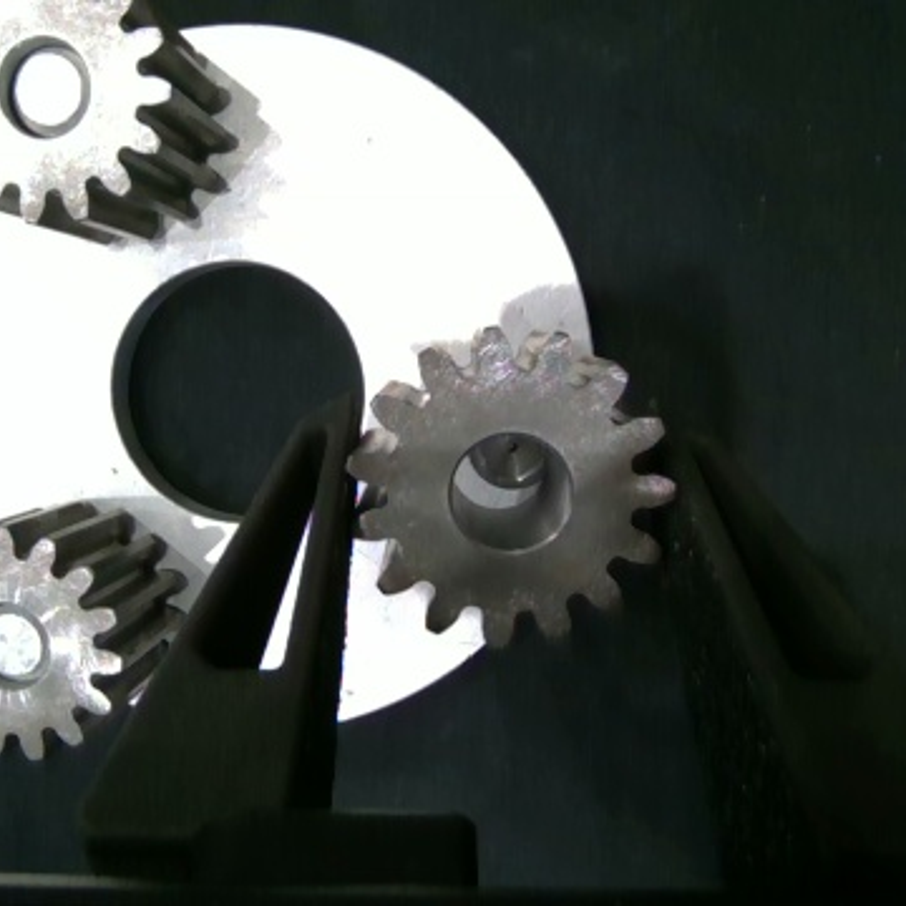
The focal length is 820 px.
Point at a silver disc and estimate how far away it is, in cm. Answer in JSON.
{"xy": [383, 202], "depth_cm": 15.3}
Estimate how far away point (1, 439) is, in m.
0.16
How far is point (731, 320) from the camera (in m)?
0.16
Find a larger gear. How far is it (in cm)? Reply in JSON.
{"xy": [81, 101], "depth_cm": 13.0}
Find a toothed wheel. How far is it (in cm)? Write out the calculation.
Pixel: (522, 529)
Endpoints: (484, 334), (541, 631)
Size in the image = √((541 − 484)² + (631 − 334)²) = 302 px
True size ≈ 4.0 cm
Distance from the camera = focal length × true size / size in the image = 820 × 4.0 / 302 = 10.9 cm
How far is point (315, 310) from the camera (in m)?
0.16
